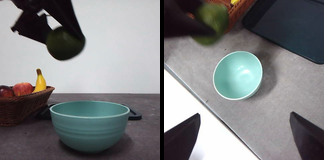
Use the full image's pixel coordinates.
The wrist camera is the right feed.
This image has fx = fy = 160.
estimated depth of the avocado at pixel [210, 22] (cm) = 23.9
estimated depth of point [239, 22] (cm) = 47.3
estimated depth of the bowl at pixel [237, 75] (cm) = 40.5
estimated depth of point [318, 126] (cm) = 31.6
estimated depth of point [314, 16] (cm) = 39.6
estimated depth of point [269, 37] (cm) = 41.5
